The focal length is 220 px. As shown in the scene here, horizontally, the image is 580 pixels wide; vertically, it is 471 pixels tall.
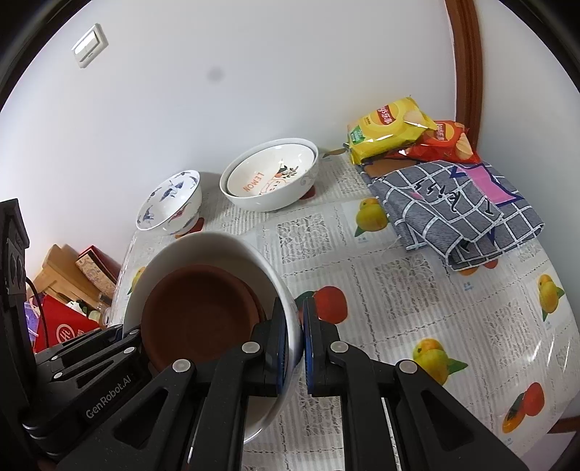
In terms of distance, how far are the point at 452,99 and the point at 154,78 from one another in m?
0.715

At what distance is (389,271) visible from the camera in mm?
278

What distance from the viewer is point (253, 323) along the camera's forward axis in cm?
10.7

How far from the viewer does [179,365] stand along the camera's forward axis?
0.065 metres

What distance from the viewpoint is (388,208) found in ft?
1.003

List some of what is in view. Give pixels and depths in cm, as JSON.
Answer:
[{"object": "table", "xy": [417, 290], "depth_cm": 25.1}, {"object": "folded checked cloth", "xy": [460, 210], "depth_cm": 26.5}]

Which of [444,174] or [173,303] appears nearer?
[173,303]

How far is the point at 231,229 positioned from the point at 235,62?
34.2 centimetres

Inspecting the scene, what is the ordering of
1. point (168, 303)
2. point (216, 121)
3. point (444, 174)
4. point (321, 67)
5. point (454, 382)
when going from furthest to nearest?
point (216, 121)
point (321, 67)
point (444, 174)
point (454, 382)
point (168, 303)

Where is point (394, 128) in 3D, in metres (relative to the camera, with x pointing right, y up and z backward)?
(0.181, 0.215, -0.335)

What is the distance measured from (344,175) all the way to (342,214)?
0.109 m

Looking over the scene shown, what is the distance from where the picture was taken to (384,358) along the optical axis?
0.712 feet

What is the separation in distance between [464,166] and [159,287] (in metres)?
0.459

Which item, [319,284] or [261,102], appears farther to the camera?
[261,102]

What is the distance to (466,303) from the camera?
217 millimetres

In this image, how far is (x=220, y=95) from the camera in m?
0.363

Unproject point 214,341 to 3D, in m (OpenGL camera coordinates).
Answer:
(-0.047, -0.055, -0.116)

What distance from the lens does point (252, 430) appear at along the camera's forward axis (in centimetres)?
7.4
